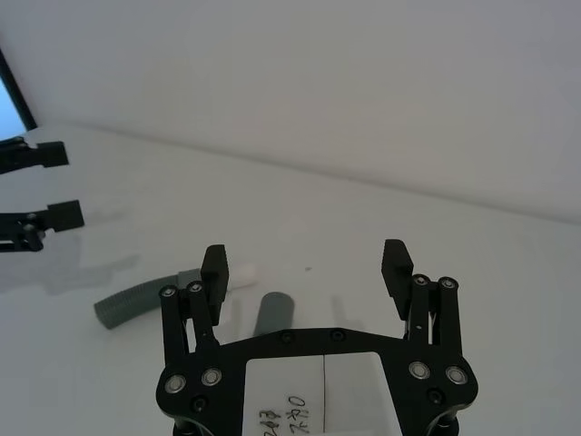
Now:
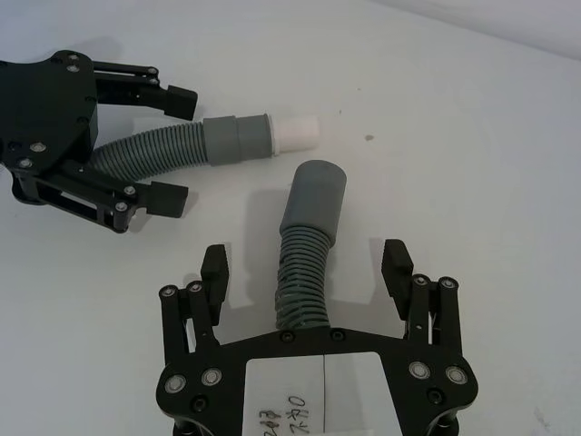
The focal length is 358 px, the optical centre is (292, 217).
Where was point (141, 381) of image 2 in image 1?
out of view
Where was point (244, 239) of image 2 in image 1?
hidden
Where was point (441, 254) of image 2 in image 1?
hidden
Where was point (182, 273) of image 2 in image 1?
hidden
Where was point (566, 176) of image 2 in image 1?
hidden
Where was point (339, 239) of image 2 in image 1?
hidden
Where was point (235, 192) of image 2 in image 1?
hidden
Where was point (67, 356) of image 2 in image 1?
out of view
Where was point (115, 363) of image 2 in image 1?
out of view
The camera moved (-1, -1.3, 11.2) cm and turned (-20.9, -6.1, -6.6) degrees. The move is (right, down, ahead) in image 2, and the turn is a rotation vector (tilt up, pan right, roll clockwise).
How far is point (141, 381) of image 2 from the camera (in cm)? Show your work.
Same point in image 1: out of view, so can't triangulate
Depth by eye ~ 14.6 cm
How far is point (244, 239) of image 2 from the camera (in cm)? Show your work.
Same point in image 1: hidden, so can't triangulate
Depth by eye ~ 17.7 cm
